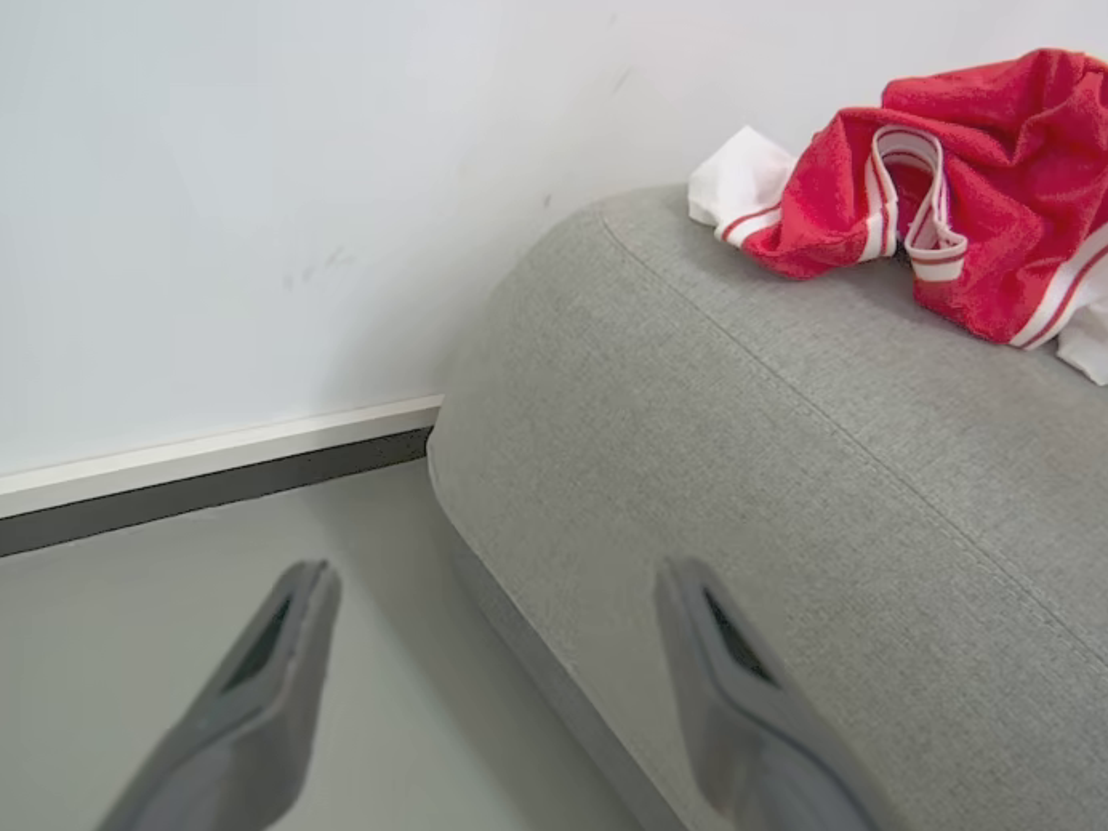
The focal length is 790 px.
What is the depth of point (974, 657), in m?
0.314
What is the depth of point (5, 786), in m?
0.450
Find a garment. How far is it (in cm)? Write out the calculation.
Position in the image: (999, 175)
Endpoints: (920, 303), (1003, 62)
Size in pixels = √((1003 - 920)² + (303 - 62)²) = 255 px
True size ≈ 12.7 cm
Depth = focal length · true size / size in pixels = 790 · 12.7 / 255 = 39.3 cm
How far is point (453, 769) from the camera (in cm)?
54.6
